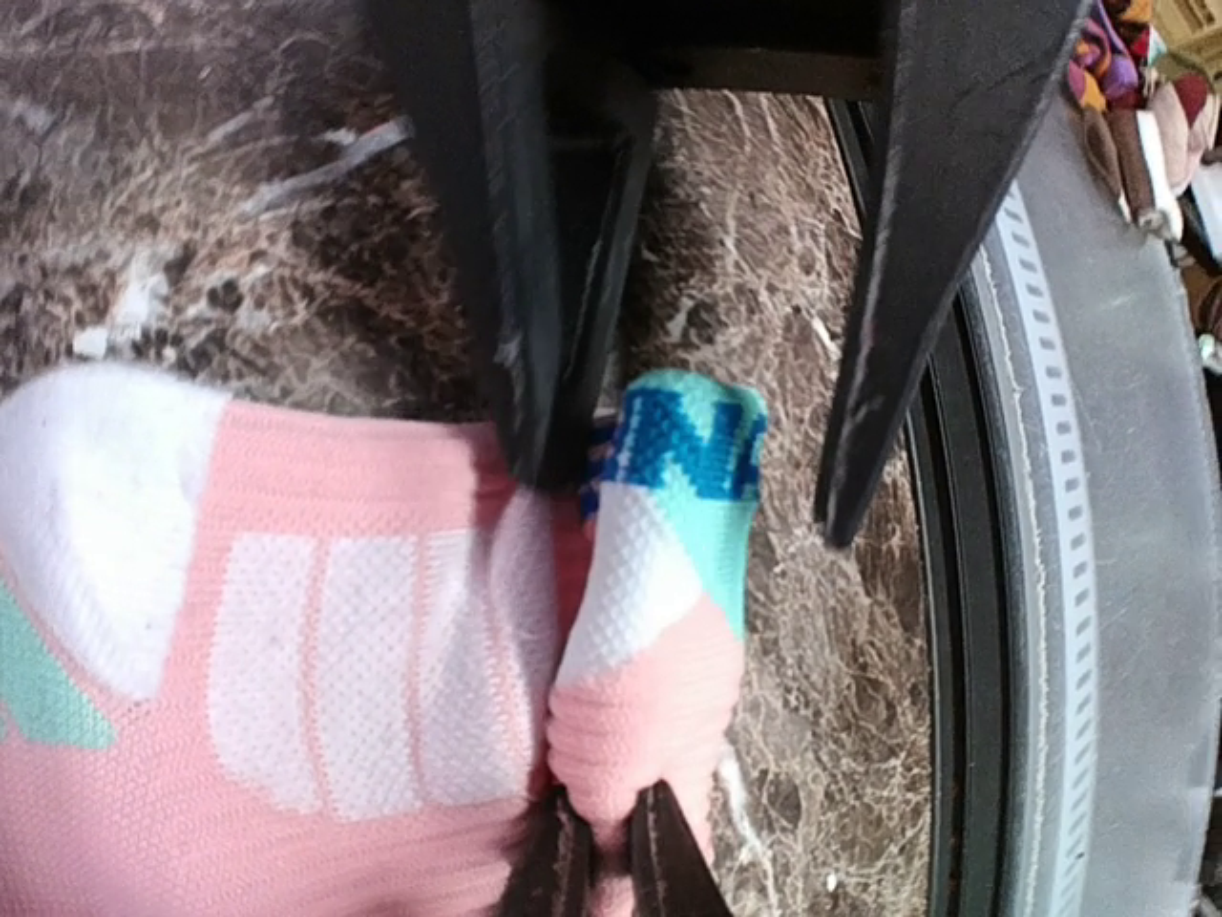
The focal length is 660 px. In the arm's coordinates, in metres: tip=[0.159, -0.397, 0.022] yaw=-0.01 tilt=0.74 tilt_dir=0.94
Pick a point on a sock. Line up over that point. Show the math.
Sock: at (642, 702)
Going straight down, the gripper lands at: (575, 786)
Offset right in the image ≈ -0.004 m
Offset up in the image ≈ 0.021 m
Image right, in the arm's axes = (cos(yaw), sin(yaw)) = (cos(-0.01), sin(-0.01)) = (1.000, -0.010)
Image up, in the arm's axes = (-sin(yaw), cos(yaw)) = (0.010, 1.000)
Move = offset right · image right + offset up · image up = -0.004 · (1.000, -0.010) + 0.021 · (0.010, 1.000) = (-0.004, 0.021) m
New position = tip + move = (0.159, -0.397) + (-0.004, 0.021) = (0.155, -0.376) m
Length of the move = √((-0.004)² + 0.021²) = 0.021 m
Lined up already (within 0.02 m)? 0.021 ≥ 0.02, so no
